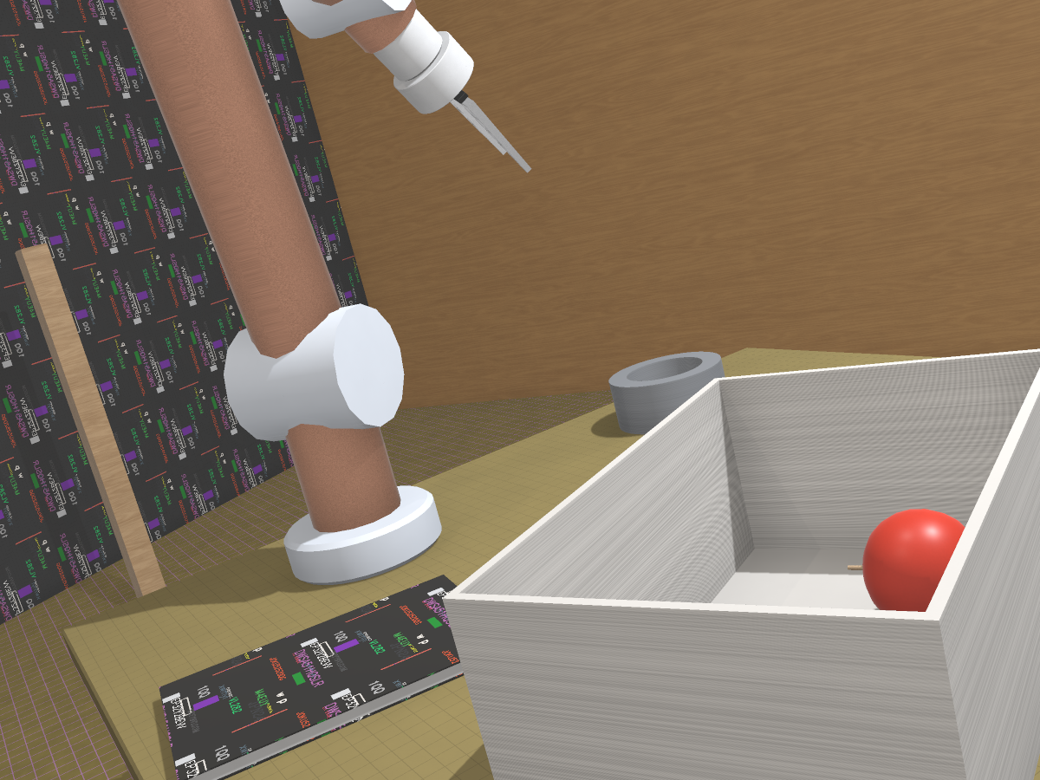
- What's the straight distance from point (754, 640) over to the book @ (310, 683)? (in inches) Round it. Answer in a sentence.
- A straight line from point (754, 640) to the book @ (310, 683) would be 14 in long.
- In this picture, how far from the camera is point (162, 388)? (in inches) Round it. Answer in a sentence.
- From the viewpoint of this photo, point (162, 388) is 157 in away.
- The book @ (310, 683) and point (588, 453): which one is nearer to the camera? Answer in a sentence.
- Between the book @ (310, 683) and point (588, 453), the lens is nearest to the book @ (310, 683).
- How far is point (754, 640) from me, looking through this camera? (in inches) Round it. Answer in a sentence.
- Point (754, 640) lies at roughly 15 in from the camera.
